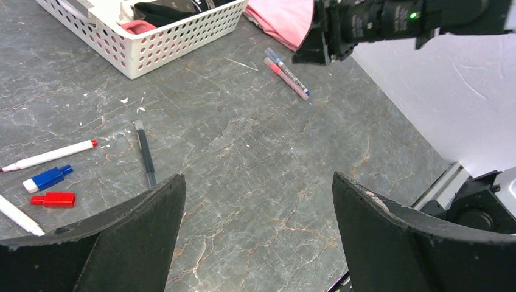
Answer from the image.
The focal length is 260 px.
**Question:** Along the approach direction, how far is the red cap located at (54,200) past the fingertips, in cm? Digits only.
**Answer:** 4.1

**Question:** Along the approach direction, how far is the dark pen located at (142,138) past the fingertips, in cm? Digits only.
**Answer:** 14.0

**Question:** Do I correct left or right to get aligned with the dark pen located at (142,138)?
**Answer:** left

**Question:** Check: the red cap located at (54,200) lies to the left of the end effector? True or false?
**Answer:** true

